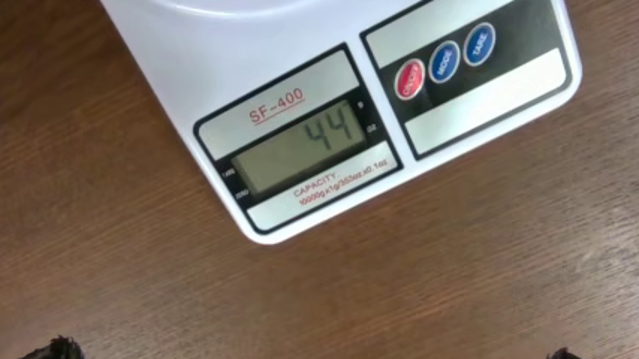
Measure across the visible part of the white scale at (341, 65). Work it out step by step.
True size ~ 16.5 cm
Edges: (153, 88), (575, 88)
Size in pixels = 575 - 153 = 422 px
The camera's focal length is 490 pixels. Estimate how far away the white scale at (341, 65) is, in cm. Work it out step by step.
Depth = focal length * true size / size in pixels = 490 * 16.5 / 422 = 19.2 cm
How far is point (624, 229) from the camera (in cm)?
22.3
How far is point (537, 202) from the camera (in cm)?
22.0
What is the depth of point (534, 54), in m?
0.186
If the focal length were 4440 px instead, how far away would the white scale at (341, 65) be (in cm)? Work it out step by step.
Depth = focal length * true size / size in pixels = 4440 * 16.5 / 422 = 173.6 cm
